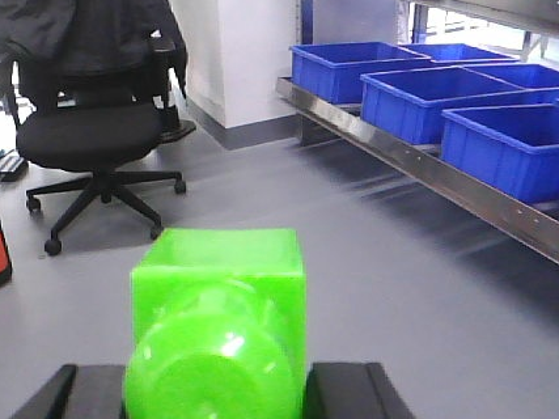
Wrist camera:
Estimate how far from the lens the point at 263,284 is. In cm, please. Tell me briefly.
From the lens, the point at 263,284 is about 10.9 centimetres away.

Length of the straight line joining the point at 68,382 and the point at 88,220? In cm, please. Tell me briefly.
distance from the point at 68,382 to the point at 88,220 is roughly 243.2 centimetres

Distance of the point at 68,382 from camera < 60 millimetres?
No

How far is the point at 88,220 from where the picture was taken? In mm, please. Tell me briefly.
Along the camera's viewing axis, the point at 88,220 is 2431 millimetres out.

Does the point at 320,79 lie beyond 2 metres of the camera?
Yes

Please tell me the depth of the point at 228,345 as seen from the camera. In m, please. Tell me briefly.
The range from the camera to the point at 228,345 is 0.092 metres.

